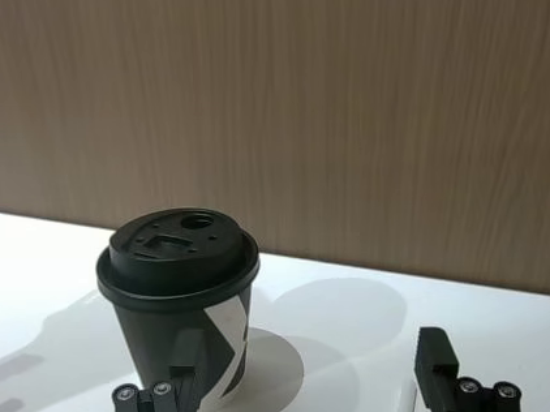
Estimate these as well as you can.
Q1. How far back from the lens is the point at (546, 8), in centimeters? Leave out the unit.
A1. 33.1

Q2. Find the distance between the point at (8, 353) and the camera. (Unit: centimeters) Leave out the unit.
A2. 35.9

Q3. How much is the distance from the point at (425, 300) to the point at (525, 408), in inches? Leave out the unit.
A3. 4.7

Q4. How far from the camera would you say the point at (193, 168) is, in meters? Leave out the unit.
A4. 0.469

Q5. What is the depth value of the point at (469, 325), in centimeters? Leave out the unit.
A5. 37.5

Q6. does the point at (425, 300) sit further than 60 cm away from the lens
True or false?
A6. False

